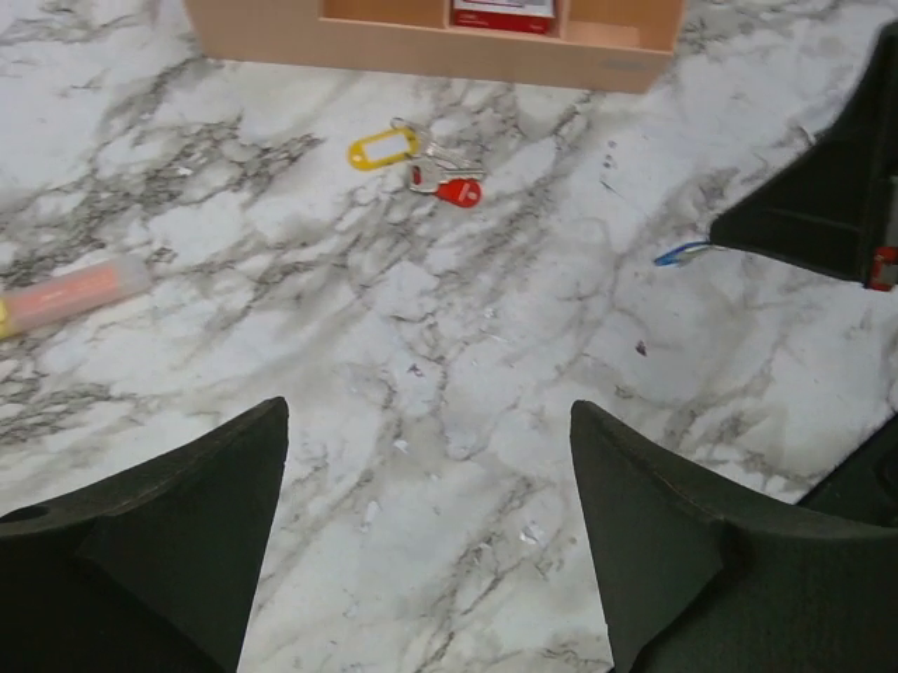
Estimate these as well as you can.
[request] Estimate how far the blue tag @ (682, 254) sits to the left or right of the gripper tips.
[reply] Right: 17.0 cm
[request] The yellow tag @ (383, 147) sits on which side of the fingers, left or right?
[reply] Left
[request] What is the remaining forward travel for the fingers to reach the yellow tag @ (383, 147)?
[reply] 25.9 cm
[request] After going 9 cm forward, am I still short of the blue tag @ (682, 254)? (Y/N)
[reply] Y
